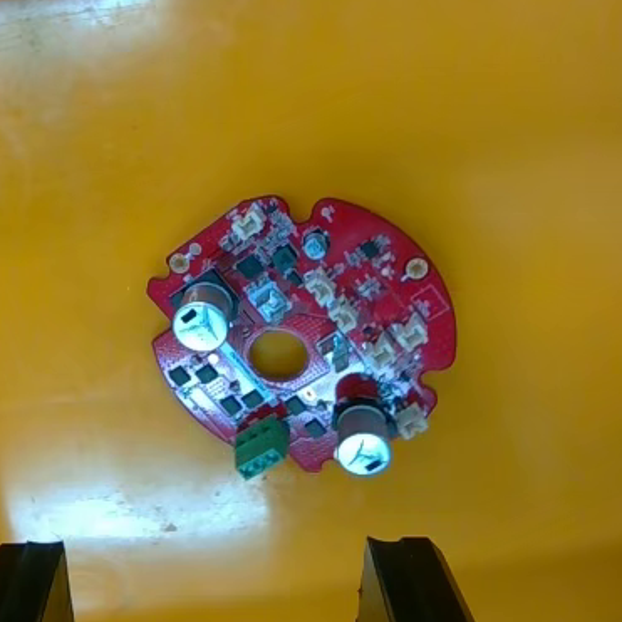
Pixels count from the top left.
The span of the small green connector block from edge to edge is 2.0 centimetres.
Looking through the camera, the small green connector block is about 20.5 centimetres away.
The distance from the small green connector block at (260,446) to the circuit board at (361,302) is 5.5 centimetres.
